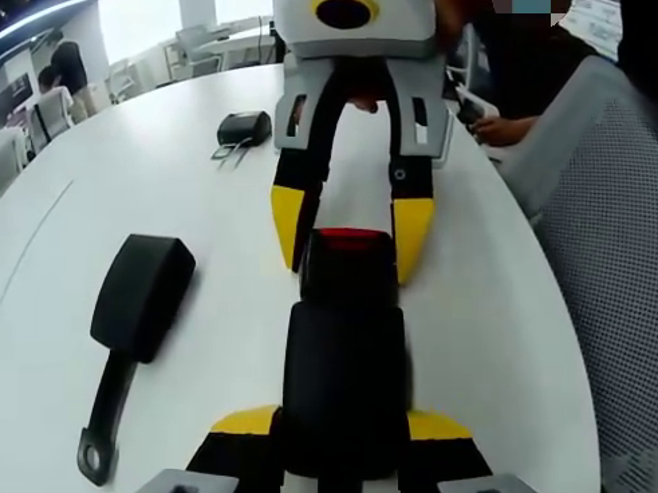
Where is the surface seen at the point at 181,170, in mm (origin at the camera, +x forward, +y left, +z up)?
(254, 149, 80)

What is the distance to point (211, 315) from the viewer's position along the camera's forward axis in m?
0.149

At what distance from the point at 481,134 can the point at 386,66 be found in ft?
2.090

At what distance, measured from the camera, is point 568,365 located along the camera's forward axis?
116 millimetres

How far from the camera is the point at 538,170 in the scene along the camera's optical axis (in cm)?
21.3

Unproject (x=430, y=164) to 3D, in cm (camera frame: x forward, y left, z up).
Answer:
(13.7, -5.2, 4.4)

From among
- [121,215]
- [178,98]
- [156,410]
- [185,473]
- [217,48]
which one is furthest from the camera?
[217,48]

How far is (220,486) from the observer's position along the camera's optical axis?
0.152 feet

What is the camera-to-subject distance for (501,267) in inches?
6.54

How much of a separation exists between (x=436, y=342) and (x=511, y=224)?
0.419ft

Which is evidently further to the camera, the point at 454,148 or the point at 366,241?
the point at 454,148

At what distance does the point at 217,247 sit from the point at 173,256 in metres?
0.039

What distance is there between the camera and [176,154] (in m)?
0.280

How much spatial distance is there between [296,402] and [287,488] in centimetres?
4.8

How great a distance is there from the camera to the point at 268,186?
22.5cm

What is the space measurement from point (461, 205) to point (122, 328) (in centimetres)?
24.6

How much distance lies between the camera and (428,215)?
14.0cm

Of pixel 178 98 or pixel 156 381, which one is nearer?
pixel 156 381

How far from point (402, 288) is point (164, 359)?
143mm

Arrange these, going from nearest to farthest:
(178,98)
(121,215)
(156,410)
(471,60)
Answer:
1. (156,410)
2. (121,215)
3. (178,98)
4. (471,60)

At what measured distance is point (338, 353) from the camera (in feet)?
0.337

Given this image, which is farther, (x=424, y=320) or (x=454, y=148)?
(x=454, y=148)

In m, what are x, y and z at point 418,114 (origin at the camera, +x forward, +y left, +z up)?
(0.138, -0.048, 0.073)
